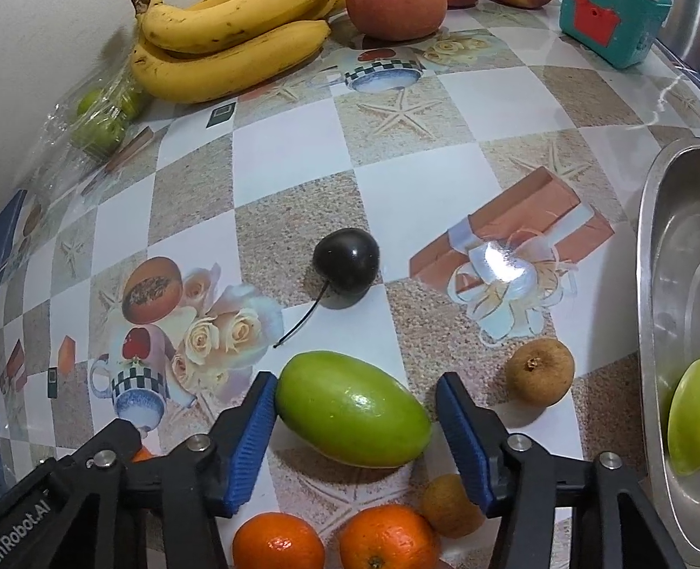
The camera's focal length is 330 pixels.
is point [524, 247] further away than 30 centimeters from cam no
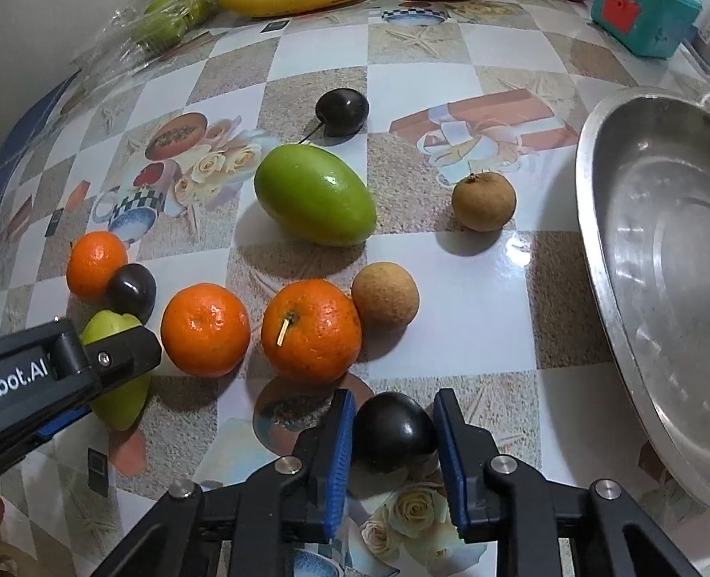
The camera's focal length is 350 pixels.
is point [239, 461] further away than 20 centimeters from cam no
